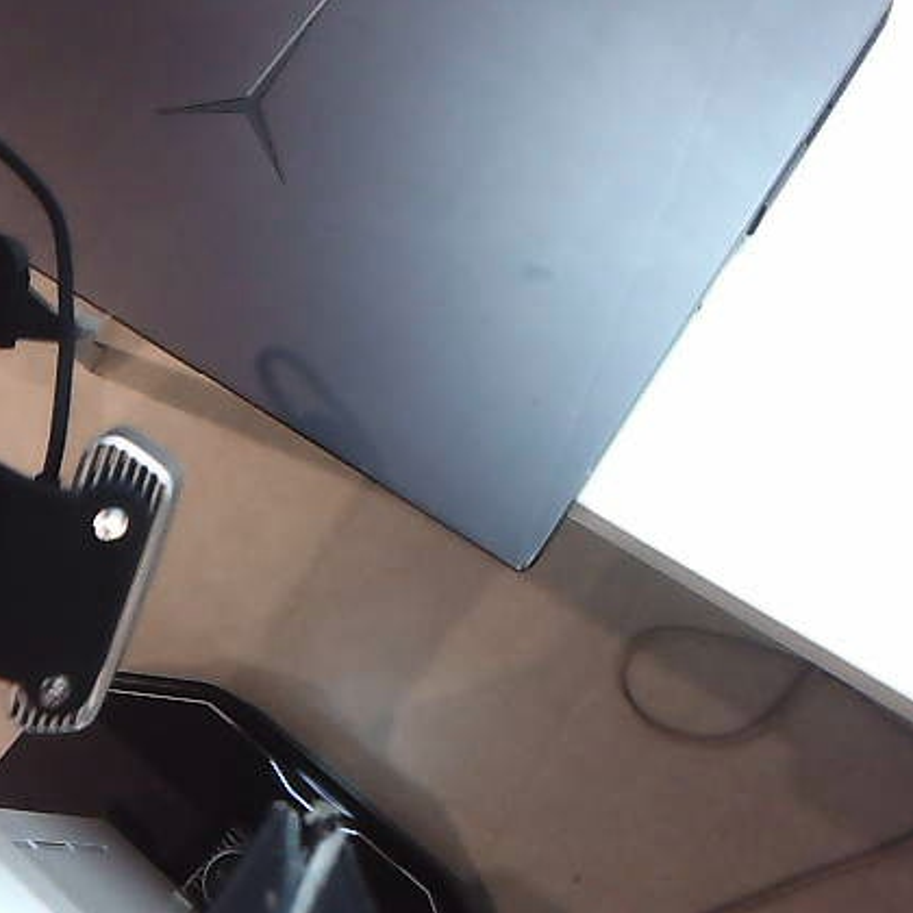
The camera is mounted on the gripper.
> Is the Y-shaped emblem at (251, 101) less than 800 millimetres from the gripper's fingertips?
Yep
